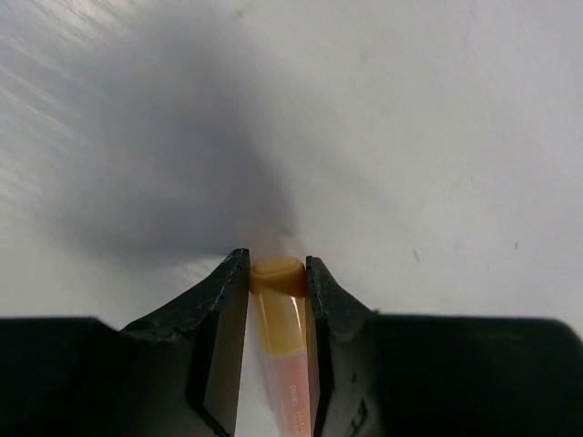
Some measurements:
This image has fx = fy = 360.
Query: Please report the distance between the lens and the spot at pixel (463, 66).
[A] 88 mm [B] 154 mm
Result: B
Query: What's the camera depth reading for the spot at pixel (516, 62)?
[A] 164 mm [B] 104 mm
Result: A
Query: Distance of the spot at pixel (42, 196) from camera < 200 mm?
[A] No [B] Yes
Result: B
